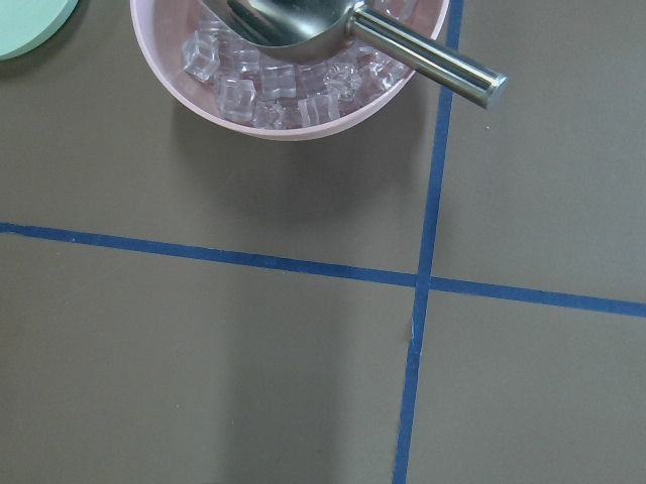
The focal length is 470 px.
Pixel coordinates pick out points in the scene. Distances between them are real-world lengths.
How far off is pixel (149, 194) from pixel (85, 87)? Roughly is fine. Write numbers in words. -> one hundred eleven millimetres
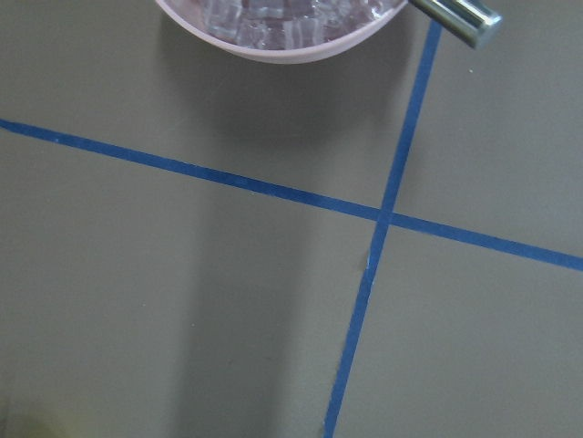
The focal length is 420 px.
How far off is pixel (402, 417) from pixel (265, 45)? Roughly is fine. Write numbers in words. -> three hundred seven millimetres
